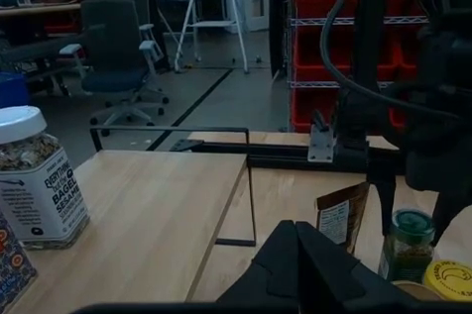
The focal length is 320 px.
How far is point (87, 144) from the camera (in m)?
2.667
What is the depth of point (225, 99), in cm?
353.9
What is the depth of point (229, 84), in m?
4.034
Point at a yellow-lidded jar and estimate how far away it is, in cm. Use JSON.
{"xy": [451, 278], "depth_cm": 26.8}
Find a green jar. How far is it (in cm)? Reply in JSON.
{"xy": [408, 249], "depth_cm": 33.6}
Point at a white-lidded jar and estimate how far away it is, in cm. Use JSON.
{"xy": [22, 162], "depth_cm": 22.0}
